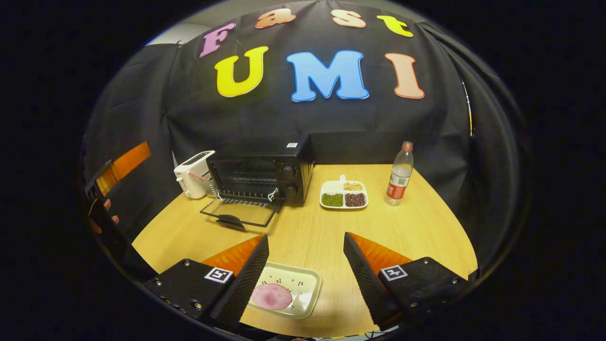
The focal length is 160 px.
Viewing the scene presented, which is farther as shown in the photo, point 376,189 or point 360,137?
point 360,137

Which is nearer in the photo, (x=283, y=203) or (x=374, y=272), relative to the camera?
(x=374, y=272)

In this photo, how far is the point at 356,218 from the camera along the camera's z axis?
392 millimetres

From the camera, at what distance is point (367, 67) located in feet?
1.394

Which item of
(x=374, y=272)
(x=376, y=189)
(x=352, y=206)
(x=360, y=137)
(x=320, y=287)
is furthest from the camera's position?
(x=360, y=137)

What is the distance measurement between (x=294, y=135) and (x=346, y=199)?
0.354m

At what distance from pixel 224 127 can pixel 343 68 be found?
0.622m

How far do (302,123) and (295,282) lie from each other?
0.603m

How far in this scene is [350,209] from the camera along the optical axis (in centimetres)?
42.8

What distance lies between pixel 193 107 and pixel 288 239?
860 mm

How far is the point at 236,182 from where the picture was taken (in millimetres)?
558

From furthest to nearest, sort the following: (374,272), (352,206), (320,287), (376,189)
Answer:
(376,189) > (352,206) > (320,287) > (374,272)

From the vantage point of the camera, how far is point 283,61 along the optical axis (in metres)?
0.450

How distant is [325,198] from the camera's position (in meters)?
0.477

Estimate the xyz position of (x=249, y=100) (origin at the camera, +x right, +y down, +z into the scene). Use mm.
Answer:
(-243, -364, 556)

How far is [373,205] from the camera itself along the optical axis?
0.429m

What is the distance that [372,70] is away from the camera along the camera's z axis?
429 mm

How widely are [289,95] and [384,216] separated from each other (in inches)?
23.44

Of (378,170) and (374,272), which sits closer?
(374,272)

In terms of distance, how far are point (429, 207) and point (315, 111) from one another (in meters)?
0.585

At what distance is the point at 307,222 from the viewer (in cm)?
40.0

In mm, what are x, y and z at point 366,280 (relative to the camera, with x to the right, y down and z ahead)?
(42, 81, 71)

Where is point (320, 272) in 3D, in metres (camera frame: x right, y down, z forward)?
(0.032, 0.231, 0.251)
